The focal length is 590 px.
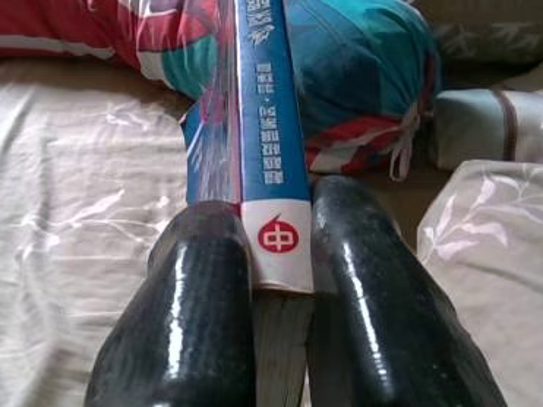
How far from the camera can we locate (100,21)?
84.8 centimetres

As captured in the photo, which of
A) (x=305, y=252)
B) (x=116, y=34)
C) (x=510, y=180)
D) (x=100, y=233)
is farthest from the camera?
(x=116, y=34)

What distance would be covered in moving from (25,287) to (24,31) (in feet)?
1.631

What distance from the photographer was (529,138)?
696 millimetres

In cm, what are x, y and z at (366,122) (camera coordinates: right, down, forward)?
(10.0, -8.7, 62.9)

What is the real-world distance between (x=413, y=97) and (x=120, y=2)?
44.4 centimetres

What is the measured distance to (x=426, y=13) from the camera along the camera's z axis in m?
0.785

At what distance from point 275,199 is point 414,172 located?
627 mm

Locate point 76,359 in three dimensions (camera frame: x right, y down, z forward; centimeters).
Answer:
(-17.6, 14.0, 51.1)

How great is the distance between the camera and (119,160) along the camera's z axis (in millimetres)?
743

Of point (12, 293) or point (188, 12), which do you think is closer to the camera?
point (12, 293)

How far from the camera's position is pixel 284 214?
8.8 centimetres

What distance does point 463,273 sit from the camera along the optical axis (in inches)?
19.67

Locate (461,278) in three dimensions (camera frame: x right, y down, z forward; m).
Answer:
(0.160, 0.064, 0.498)

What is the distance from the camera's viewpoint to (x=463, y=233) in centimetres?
52.1

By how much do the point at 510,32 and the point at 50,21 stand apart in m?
0.671

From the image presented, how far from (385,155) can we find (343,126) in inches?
2.71

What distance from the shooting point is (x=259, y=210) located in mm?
88

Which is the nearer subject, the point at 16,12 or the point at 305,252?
the point at 305,252

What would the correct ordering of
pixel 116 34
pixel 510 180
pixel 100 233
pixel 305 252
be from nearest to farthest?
pixel 305 252
pixel 510 180
pixel 100 233
pixel 116 34

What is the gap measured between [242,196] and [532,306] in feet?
1.334

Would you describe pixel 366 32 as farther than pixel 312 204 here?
Yes

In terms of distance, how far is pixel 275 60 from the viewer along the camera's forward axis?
4.65 inches
